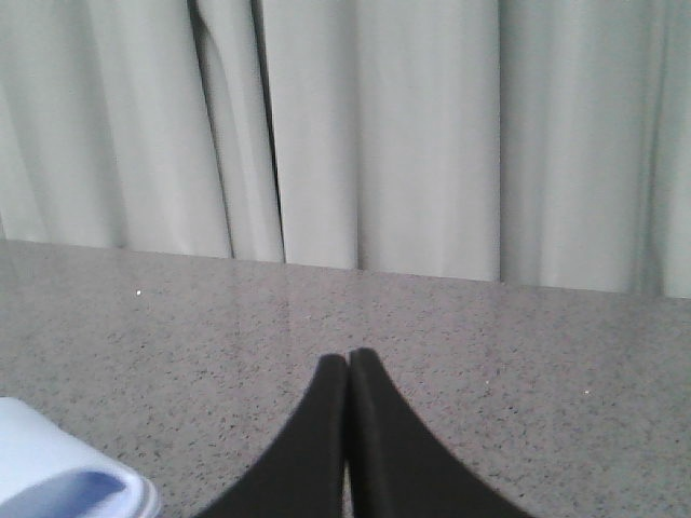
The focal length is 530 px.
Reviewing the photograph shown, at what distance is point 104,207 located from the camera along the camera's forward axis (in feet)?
2.412

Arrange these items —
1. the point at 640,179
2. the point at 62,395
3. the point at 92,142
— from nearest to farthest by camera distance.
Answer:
the point at 62,395
the point at 640,179
the point at 92,142

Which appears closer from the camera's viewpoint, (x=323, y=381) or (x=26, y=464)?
(x=323, y=381)

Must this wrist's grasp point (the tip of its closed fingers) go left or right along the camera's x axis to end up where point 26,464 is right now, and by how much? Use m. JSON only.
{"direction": "left", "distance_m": 0.132}

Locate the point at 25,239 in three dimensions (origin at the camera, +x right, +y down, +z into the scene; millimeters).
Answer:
(-472, -13, 778)

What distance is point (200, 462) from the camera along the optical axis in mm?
343

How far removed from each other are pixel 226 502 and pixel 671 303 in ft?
1.909

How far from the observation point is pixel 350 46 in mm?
589

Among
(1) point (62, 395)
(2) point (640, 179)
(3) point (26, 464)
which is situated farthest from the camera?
(2) point (640, 179)

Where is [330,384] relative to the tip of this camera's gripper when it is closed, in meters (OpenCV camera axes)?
(-0.004, -0.007, -0.021)

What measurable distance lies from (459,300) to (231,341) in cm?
23.6

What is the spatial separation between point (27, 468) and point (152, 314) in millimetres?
339

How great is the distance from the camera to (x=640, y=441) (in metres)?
0.350

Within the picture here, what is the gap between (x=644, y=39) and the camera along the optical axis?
0.499 metres

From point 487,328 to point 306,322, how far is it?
0.174 m

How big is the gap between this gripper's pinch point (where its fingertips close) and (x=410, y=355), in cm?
34.8

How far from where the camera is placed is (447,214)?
591mm

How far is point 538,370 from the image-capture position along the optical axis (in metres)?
0.431

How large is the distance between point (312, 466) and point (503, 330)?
44.8cm

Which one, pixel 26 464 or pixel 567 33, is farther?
pixel 567 33

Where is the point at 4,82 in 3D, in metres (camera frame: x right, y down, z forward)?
(-0.444, -0.213, 0.686)

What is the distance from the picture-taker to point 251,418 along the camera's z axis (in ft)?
1.256

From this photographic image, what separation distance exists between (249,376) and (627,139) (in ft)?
1.398

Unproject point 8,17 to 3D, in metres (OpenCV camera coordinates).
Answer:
(-0.422, -0.284, 0.656)

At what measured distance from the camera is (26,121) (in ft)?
2.295

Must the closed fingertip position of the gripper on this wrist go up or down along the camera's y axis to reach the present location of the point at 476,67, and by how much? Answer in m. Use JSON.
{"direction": "up", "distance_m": 0.213}

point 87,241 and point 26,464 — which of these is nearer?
point 26,464
